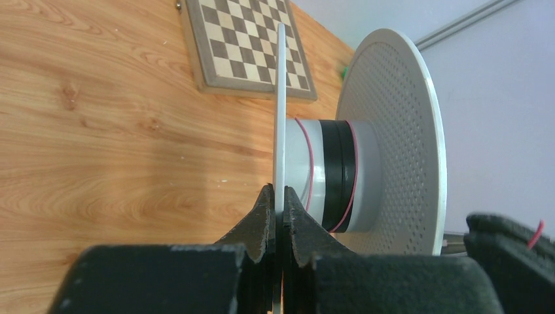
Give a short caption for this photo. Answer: Gripper at a pale spool on a wooden table
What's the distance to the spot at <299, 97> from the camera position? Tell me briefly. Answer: Depth: 57.7cm.
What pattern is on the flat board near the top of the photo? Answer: It has a checkered pattern of dark and light squares.
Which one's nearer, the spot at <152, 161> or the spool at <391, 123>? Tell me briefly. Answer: It looks like the spool at <391, 123> is nearer.
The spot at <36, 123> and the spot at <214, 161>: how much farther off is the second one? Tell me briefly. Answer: Something like 13.8cm.
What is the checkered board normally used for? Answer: Playing chess or checkers
